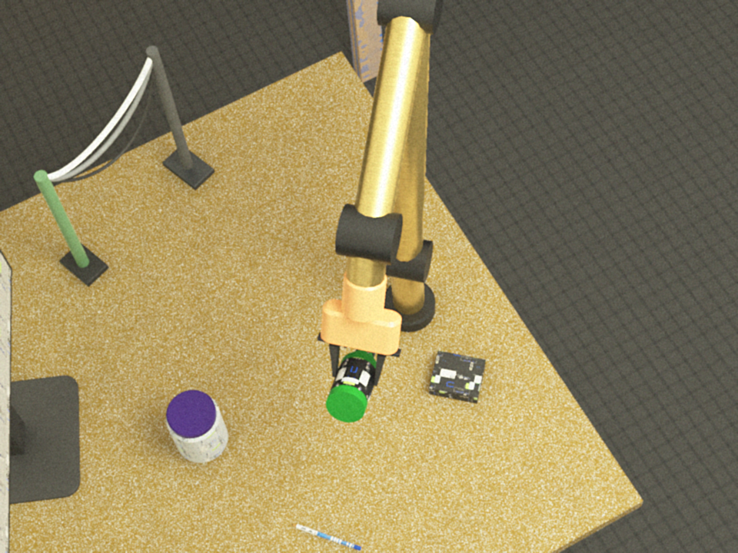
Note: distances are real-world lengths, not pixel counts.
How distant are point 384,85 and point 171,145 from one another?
0.89 m

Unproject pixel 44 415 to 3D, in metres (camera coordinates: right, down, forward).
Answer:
(-0.551, 0.237, 2.411)

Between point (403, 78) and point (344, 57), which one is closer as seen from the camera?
point (403, 78)

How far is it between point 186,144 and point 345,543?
778mm

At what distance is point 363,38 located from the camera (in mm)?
3611

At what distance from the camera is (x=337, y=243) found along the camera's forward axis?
1.87 metres

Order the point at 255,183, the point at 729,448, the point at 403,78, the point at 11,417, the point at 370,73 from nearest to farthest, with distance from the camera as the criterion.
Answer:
the point at 403,78
the point at 11,417
the point at 255,183
the point at 729,448
the point at 370,73

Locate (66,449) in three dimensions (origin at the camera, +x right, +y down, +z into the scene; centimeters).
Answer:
(-50.6, 29.0, 238.0)

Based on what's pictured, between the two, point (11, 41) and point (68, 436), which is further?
point (11, 41)

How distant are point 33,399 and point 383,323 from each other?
770mm

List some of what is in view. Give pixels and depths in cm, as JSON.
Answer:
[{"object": "jar", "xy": [196, 426], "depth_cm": 226.8}, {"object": "box", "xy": [457, 376], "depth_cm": 238.4}]

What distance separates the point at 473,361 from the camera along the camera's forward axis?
2395 millimetres

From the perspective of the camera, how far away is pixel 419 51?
187.2cm

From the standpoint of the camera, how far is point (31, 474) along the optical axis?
236.3 centimetres

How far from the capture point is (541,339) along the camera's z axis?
339.8 cm

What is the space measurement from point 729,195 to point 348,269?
1892 millimetres

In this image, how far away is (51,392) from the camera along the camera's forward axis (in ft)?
7.97

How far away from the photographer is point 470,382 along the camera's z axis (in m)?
2.38
